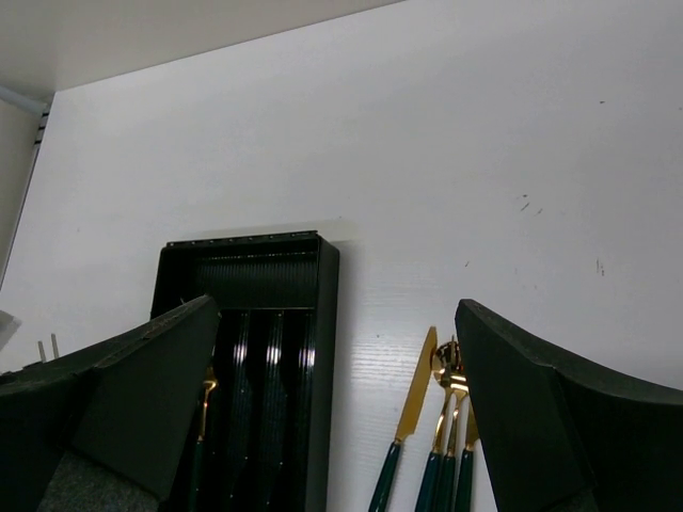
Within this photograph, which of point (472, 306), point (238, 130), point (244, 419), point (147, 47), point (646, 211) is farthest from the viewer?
point (147, 47)

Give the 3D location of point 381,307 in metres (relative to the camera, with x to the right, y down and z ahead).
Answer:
(0.032, 0.058, 0.442)

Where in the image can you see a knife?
[411, 410]

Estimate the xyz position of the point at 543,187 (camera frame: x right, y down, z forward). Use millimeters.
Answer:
(192, -65, 414)

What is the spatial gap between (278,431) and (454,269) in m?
0.250

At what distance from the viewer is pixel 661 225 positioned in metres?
0.368

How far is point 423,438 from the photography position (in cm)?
39.3

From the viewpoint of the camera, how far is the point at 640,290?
36.0cm

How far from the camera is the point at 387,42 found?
531 mm

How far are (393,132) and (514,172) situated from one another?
14.7cm

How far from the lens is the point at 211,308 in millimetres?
147

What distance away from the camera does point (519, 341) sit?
0.100m

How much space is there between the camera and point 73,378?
76 mm

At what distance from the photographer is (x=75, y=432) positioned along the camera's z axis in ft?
0.243

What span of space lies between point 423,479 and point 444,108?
0.387 metres

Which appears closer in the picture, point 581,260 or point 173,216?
point 581,260

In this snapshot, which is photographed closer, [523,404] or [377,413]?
[523,404]

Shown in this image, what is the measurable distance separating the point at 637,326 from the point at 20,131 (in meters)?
1.021
